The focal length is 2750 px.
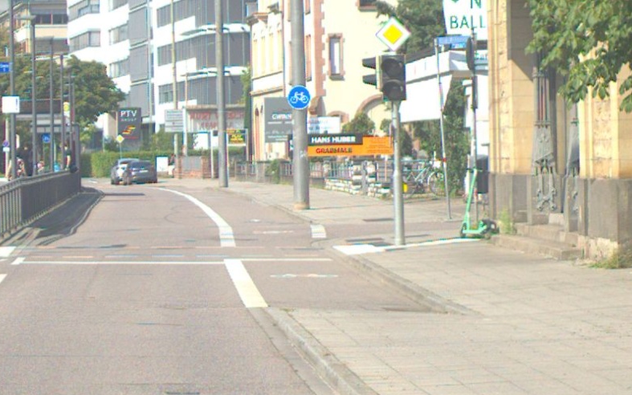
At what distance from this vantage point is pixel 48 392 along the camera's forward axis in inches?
727

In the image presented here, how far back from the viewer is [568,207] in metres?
40.3

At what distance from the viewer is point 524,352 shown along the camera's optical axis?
67.8ft

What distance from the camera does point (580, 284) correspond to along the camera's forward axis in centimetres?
3040

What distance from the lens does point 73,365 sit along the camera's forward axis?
68.4ft

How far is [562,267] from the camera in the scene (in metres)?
34.4

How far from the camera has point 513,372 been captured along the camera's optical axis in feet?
62.2

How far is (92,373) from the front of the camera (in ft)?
66.5

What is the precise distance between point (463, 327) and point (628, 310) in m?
1.82

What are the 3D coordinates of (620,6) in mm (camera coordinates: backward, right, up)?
(-26977, 2958, 1845)

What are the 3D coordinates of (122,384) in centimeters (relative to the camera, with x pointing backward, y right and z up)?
(-1914, -135, -129)

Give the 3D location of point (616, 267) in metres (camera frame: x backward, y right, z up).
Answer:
(-33.33, 3.60, -0.84)

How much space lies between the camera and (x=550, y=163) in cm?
4196
